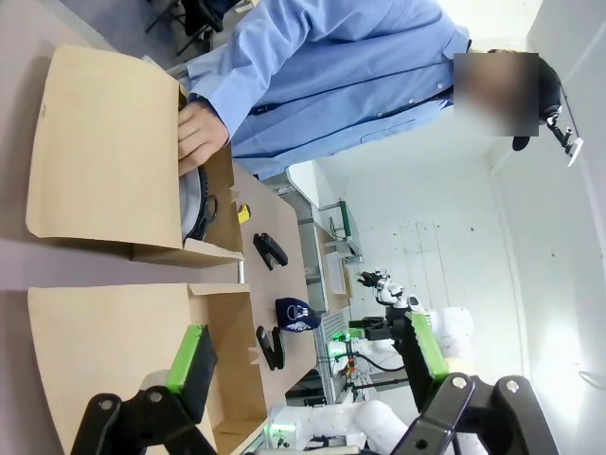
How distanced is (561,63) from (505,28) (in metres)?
0.549

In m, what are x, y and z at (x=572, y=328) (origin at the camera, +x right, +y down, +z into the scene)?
(2.426, 0.861, 2.327)

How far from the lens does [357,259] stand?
312.8cm

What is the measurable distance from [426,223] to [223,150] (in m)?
3.482

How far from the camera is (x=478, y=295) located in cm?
344.4

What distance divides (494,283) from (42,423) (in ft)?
13.212

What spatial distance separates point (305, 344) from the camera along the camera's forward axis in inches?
42.49

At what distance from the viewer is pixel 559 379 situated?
2.469 m

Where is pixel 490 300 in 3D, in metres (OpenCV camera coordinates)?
(2.091, 0.762, 3.402)

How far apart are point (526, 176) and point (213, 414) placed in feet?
11.642

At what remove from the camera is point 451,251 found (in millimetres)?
3601

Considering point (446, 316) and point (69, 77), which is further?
point (446, 316)

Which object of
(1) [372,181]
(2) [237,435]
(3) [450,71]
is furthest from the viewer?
(1) [372,181]

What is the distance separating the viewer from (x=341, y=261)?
260.2 centimetres

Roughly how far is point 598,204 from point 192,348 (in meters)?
2.906

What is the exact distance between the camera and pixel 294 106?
758mm

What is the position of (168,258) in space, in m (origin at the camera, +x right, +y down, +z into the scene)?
(-0.179, 0.034, 0.433)

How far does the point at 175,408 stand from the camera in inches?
3.53

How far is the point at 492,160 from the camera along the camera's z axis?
11.912ft

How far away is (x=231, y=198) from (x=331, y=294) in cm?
177.5

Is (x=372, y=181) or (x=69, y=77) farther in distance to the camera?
(x=372, y=181)

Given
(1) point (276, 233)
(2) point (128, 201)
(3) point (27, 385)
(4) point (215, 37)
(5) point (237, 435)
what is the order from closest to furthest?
(3) point (27, 385), (2) point (128, 201), (5) point (237, 435), (1) point (276, 233), (4) point (215, 37)

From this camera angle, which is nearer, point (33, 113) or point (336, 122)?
point (33, 113)
